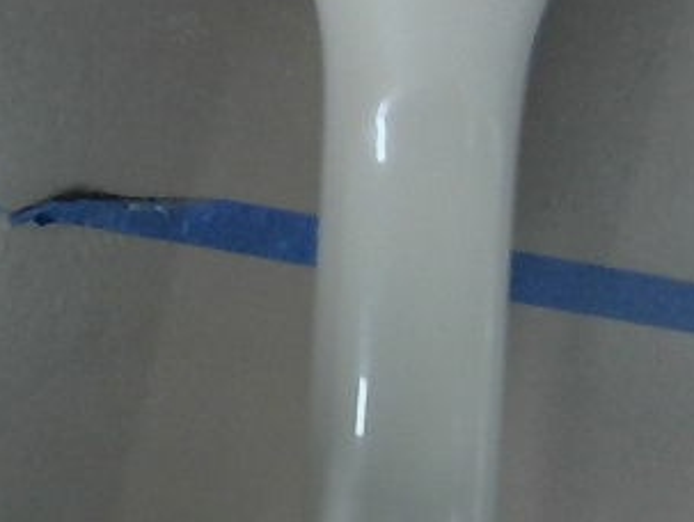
Comparing the spot at pixel x=19, y=58 with the spot at pixel x=175, y=507, the nearer to the camera is the spot at pixel x=19, y=58.
In this image, the depth of the spot at pixel x=259, y=289 is roughly 0.194 metres.
The spot at pixel x=482, y=493 lies at roughly 0.128 metres from the camera.
In camera coordinates, the spot at pixel x=372, y=468 has a depth of 0.119 metres.
The picture puts the spot at pixel x=619, y=220 at a depth of 0.193 metres.
Along the camera's viewing axis, the spot at pixel x=479, y=406 is 0.125 metres out.
